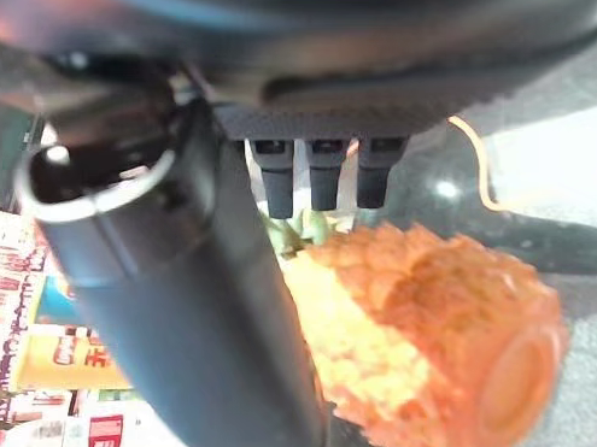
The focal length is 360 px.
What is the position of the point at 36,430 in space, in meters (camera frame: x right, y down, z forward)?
(-0.376, 0.297, 0.502)

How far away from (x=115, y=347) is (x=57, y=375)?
0.421 metres

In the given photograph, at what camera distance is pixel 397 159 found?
0.123 m

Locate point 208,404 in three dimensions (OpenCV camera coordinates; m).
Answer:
(-0.018, 0.036, 0.070)

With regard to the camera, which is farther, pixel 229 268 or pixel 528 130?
pixel 528 130

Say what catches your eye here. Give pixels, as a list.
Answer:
- pineapple (423, 342)

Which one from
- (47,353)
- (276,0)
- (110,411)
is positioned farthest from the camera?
(110,411)

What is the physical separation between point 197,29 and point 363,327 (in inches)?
4.60

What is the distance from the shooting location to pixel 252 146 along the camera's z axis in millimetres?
129

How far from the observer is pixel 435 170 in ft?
0.854

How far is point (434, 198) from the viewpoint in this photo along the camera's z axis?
0.839 feet

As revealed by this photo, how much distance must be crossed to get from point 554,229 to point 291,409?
0.170 meters

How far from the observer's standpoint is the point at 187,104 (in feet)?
0.192

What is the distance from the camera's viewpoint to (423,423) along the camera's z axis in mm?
124

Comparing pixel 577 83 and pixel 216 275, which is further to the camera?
pixel 577 83

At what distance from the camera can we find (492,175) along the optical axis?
0.222m

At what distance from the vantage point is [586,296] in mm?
167
